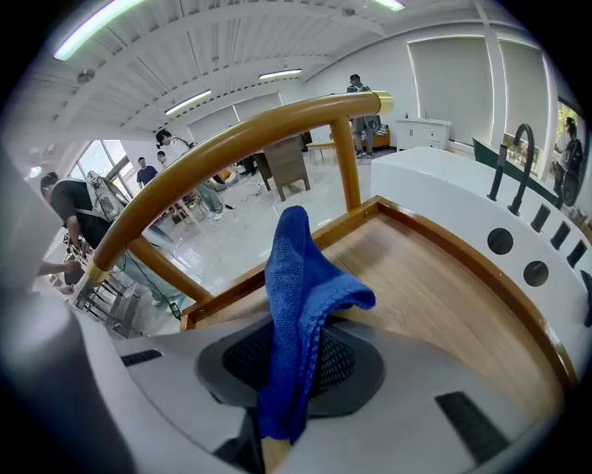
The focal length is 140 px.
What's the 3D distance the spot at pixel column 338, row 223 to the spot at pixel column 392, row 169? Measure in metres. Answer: Approximately 0.682 m
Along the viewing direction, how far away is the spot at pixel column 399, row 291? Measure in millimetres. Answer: Approximately 96 mm
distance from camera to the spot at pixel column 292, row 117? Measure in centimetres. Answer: Approximately 8.9 cm
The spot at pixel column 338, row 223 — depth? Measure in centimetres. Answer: Approximately 15.5 cm
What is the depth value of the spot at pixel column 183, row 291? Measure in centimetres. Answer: Approximately 13.6 cm
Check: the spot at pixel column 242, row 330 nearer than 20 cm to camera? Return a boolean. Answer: True
